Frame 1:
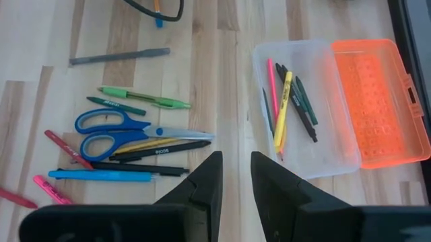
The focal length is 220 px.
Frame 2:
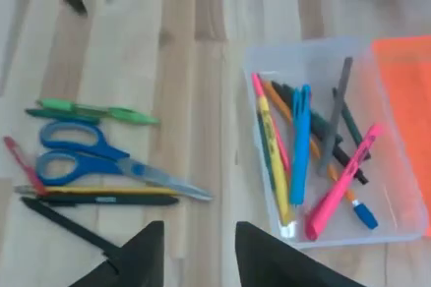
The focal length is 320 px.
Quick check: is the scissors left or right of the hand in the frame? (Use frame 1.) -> left
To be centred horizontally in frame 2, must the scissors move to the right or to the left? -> right
